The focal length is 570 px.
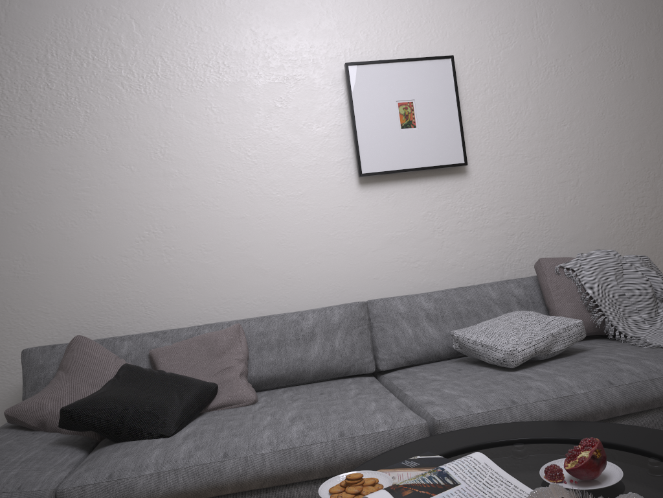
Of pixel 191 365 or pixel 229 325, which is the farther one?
pixel 229 325

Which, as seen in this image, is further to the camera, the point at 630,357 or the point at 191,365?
the point at 191,365

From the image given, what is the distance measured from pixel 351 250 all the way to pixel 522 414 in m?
1.33

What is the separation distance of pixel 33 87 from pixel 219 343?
1.52m

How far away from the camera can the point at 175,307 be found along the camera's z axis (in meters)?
2.77

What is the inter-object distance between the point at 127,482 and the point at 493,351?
1.35 metres

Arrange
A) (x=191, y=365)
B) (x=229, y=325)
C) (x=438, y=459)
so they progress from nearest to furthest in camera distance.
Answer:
(x=438, y=459)
(x=191, y=365)
(x=229, y=325)

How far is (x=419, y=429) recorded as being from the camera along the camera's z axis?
178 cm

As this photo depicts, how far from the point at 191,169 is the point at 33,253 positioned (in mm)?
818

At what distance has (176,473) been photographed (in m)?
1.65

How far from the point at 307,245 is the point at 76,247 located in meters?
1.08

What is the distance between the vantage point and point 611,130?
3197mm

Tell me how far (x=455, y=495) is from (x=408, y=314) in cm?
147

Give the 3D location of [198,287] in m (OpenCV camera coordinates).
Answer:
(-0.76, 0.18, 2.79)

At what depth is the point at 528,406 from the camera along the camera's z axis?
1843 millimetres

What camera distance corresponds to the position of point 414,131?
293 cm

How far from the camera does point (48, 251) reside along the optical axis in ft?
8.77

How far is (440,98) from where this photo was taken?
2960mm

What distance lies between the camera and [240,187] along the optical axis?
283 centimetres

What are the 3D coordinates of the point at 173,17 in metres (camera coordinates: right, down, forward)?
(-0.88, -1.13, 2.80)

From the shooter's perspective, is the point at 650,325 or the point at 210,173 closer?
the point at 650,325

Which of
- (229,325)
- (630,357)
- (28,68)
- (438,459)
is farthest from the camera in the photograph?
(28,68)

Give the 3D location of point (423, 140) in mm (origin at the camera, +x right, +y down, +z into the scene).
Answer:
(351, -558, 2937)
